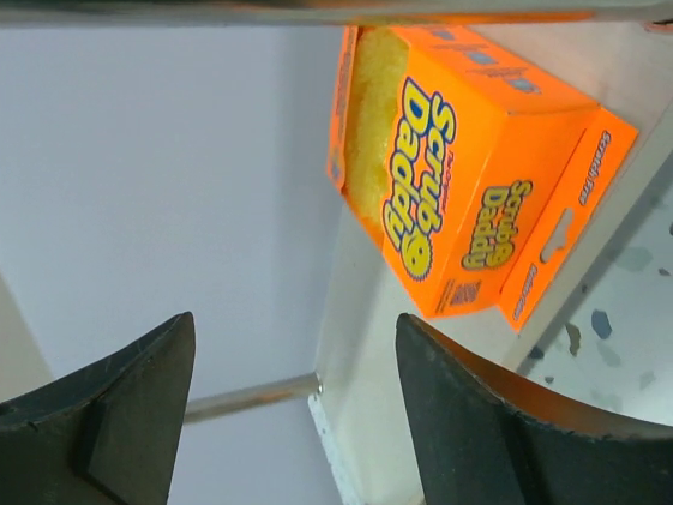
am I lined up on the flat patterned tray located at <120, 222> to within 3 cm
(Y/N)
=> Not in frame
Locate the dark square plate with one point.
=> Dark square plate not found
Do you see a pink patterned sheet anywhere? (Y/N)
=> N
